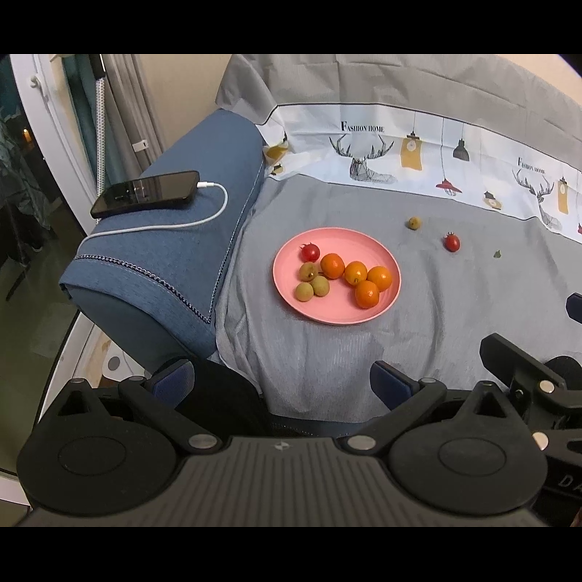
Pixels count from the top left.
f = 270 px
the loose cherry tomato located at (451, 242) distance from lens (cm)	44.8
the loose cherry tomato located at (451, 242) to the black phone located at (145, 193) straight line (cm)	53.6
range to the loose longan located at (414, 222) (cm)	49.3
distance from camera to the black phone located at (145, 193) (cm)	32.2
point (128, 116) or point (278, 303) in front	point (278, 303)
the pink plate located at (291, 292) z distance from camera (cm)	40.7
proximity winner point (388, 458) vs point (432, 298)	point (388, 458)
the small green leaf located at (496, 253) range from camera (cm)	44.2
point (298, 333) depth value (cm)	37.0
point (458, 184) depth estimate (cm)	59.0
